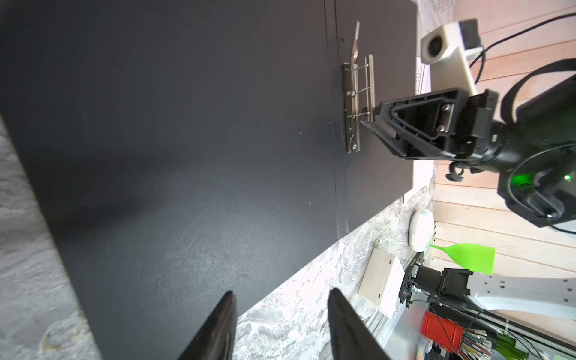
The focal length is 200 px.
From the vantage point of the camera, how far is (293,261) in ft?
0.73

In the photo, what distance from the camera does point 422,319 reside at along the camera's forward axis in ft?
2.61

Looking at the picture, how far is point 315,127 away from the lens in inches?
8.74

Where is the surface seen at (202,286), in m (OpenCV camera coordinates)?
(-0.061, 0.072, 0.154)

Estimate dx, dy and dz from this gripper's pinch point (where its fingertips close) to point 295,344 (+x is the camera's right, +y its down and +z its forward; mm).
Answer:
(17, 130, 152)

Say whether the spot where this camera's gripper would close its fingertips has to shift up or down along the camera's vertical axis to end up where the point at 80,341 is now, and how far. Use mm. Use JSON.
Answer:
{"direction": "down", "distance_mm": 29}

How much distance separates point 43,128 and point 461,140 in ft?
1.05

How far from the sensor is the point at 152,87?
0.12 metres

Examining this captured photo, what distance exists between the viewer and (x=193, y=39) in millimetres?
131

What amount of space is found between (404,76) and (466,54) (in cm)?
18.8

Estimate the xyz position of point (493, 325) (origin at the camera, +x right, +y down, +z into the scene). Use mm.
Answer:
(757, 467, 717)

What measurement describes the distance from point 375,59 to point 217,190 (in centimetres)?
29.7

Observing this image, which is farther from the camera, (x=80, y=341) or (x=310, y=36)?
(x=310, y=36)

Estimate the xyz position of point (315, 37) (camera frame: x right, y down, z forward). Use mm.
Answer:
(34, -141, 206)

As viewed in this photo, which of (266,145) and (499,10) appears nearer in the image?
(266,145)

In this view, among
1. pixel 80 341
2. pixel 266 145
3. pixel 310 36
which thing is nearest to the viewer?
pixel 80 341

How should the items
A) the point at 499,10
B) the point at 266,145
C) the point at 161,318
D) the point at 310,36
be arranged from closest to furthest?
the point at 161,318 → the point at 266,145 → the point at 310,36 → the point at 499,10

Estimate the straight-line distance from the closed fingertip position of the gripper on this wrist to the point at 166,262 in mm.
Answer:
87

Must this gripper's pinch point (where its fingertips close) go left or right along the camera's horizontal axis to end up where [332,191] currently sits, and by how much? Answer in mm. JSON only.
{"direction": "right", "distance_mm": 66}

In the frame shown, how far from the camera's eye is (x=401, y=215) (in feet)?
1.56

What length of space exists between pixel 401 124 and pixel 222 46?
19.0 cm

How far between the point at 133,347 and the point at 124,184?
0.317ft

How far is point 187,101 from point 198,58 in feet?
0.09

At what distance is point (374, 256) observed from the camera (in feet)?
1.23

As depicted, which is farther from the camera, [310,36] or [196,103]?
[310,36]

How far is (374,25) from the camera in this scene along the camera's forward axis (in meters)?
0.29

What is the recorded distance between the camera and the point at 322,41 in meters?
0.21
